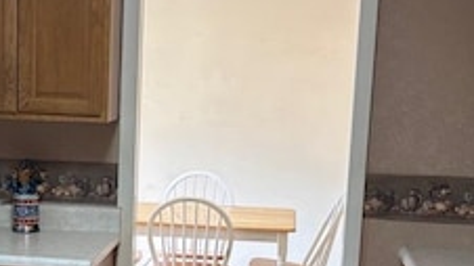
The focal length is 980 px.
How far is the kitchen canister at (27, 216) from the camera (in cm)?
372.5
